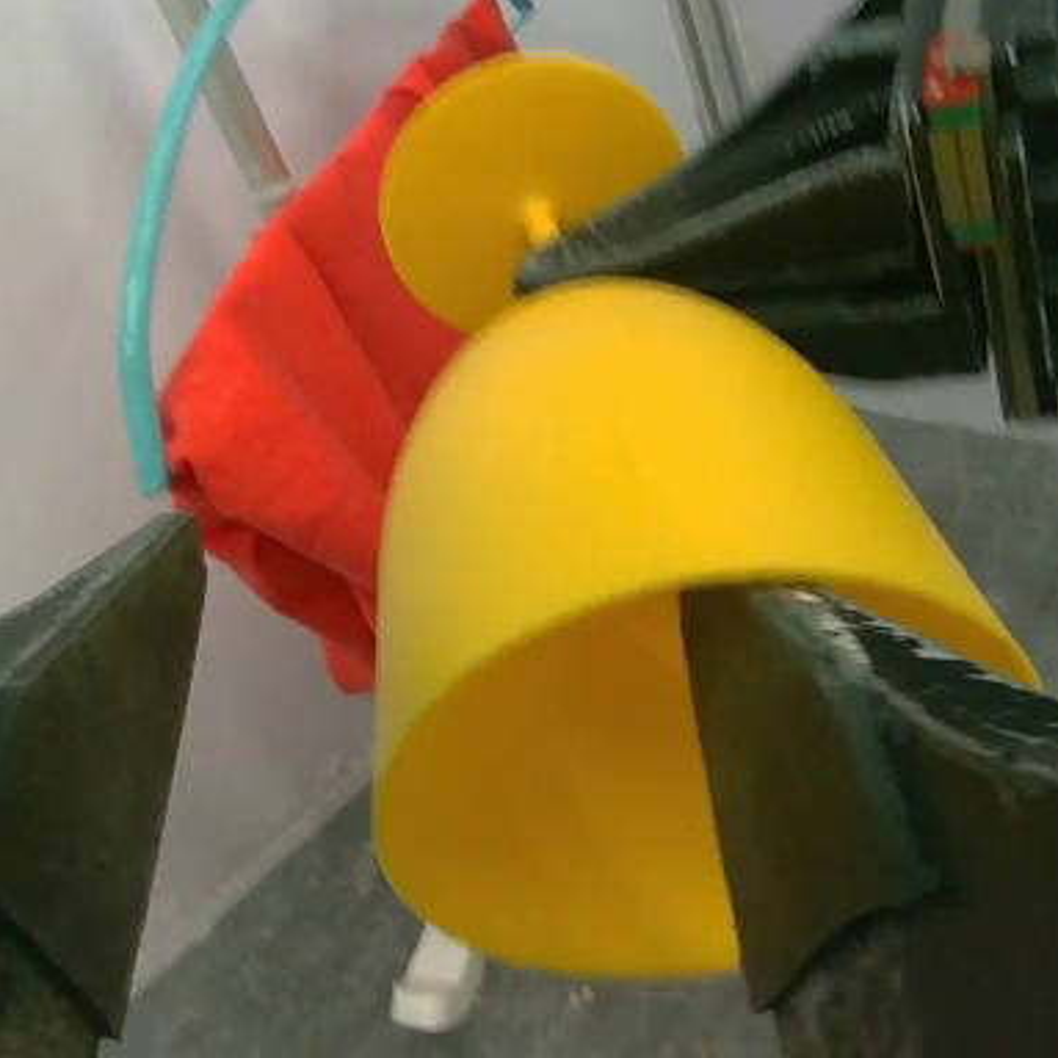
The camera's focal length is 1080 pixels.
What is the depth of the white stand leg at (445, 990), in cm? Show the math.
Actual size ≈ 3.4 cm
Edge pixels: (406, 971), (470, 1003)
Apparent size = √((470 − 406)² + (1003 − 971)²) = 72 px
Distance = focal length × actual size / apparent size = 1080 × 3.4 / 72 = 51.0 cm
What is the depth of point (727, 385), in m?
0.151
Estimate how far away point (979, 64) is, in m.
0.165
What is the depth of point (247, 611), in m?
0.619
